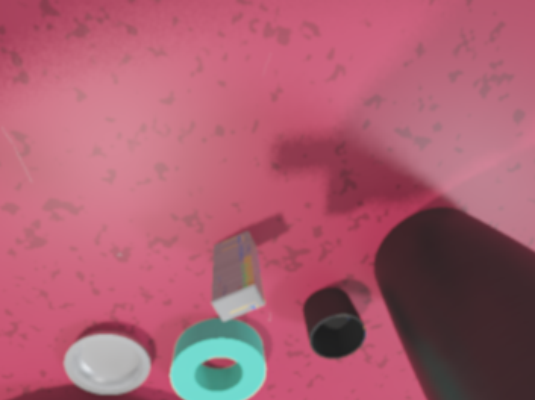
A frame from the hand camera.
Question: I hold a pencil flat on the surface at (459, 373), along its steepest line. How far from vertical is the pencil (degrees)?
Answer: 2 degrees.

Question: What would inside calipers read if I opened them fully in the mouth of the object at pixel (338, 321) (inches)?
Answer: 1.3 inches.

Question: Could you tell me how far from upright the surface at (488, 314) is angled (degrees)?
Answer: 3 degrees.

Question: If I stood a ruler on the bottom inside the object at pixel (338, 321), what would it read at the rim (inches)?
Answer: 0.9 inches.

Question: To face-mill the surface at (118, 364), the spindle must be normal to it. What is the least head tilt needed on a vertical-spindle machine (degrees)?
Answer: 0 degrees.

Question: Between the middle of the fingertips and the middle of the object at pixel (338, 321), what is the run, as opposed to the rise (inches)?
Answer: 2.9 inches.

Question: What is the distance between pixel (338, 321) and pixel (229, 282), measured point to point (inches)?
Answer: 4.1 inches.

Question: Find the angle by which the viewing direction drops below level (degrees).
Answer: 65 degrees.

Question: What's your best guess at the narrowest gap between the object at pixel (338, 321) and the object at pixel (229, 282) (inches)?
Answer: 2.0 inches.

